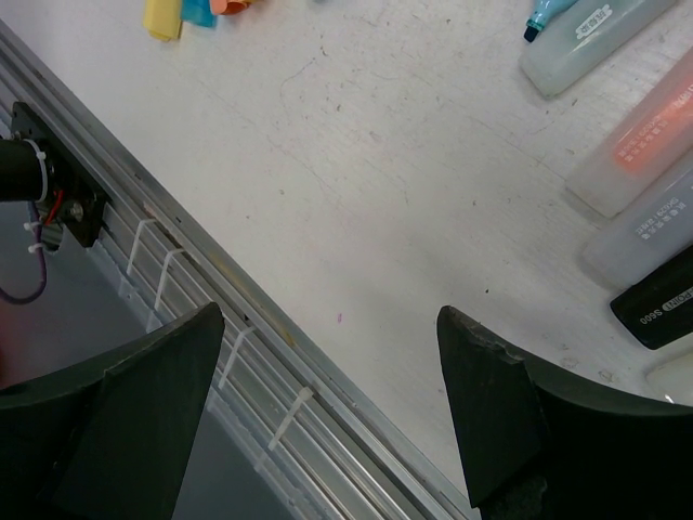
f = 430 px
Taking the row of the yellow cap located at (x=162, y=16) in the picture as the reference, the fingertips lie below it.
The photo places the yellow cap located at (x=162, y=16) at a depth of 29.0 cm.
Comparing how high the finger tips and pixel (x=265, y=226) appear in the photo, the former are lower.
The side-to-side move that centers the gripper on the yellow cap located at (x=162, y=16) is 12.3 cm left.
